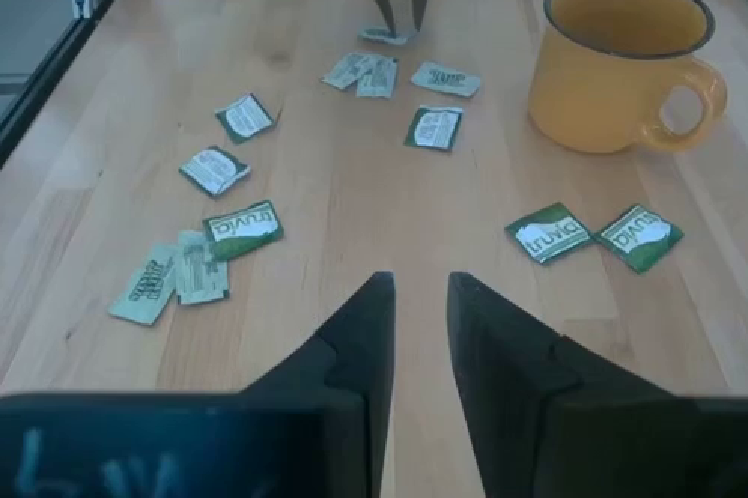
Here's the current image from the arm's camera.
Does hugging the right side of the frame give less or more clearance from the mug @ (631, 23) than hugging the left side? Less.
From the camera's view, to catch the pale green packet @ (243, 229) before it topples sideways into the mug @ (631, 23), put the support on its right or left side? Right.
